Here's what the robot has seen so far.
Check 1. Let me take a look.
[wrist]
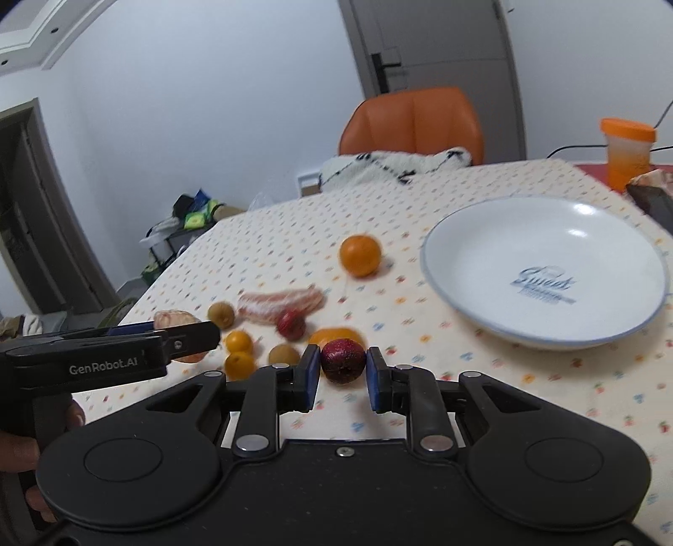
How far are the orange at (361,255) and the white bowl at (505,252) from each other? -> 13.4 cm
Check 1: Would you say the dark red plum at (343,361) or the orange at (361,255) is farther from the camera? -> the orange
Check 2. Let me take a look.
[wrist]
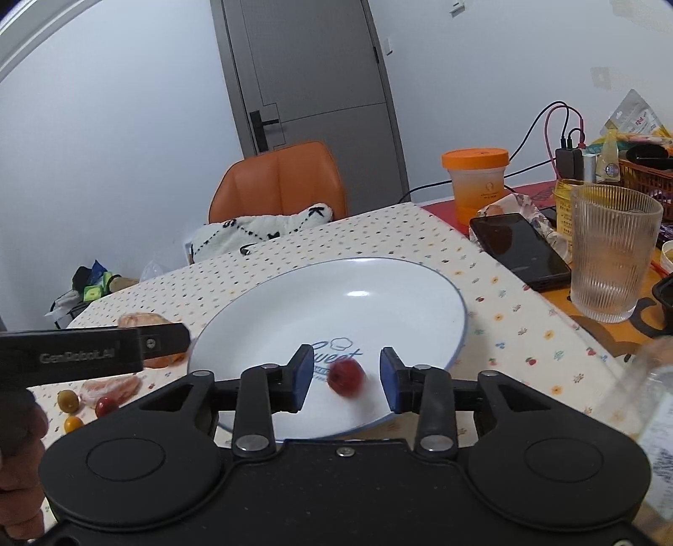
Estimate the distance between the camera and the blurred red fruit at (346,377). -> 18.3 cm
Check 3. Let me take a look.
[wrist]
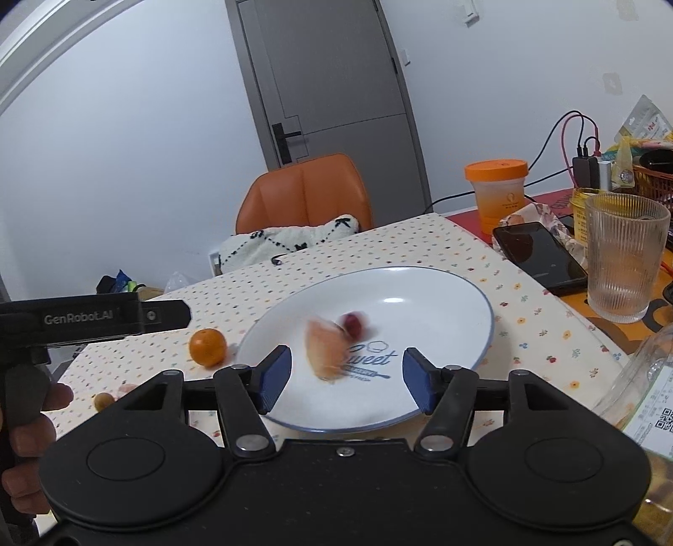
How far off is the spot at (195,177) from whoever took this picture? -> 158.5 cm
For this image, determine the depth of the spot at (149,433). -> 5.2 cm
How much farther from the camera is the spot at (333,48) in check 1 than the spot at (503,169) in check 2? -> 96.5 cm
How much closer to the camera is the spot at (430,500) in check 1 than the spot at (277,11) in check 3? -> 123.8 cm
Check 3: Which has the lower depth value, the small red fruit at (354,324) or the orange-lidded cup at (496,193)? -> the small red fruit
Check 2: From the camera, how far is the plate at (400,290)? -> 26.7 cm
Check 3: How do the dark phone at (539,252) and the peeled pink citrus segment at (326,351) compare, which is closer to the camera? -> the peeled pink citrus segment
